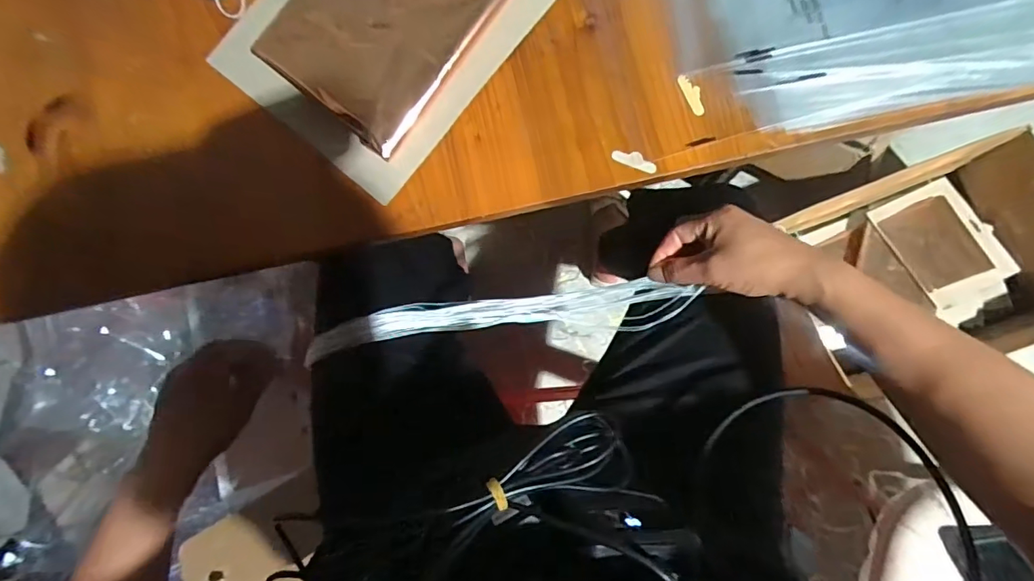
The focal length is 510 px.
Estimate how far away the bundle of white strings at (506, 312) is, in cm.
52.3
